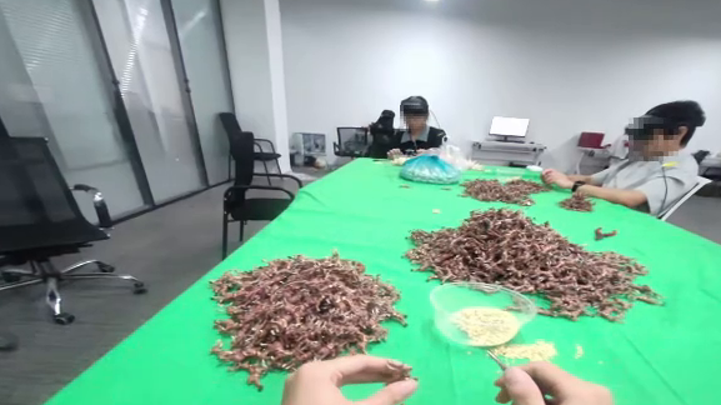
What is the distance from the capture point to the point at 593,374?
1.291ft

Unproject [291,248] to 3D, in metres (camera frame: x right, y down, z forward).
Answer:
(-0.145, 0.129, 0.854)

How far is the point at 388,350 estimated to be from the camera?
17.73 inches

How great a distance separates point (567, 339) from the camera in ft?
1.573

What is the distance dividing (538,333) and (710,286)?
465 mm

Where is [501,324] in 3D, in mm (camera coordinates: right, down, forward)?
(189, 210, 483)

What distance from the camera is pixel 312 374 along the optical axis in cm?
25.5

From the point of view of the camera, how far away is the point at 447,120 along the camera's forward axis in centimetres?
687.3

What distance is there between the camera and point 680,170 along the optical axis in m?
1.702

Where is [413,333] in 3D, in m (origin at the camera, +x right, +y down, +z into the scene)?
(0.070, 0.227, 0.488)

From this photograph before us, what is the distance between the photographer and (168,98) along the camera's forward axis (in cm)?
657.0

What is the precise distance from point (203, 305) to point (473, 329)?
378mm

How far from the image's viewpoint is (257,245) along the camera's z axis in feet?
2.817

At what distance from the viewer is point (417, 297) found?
1.958ft
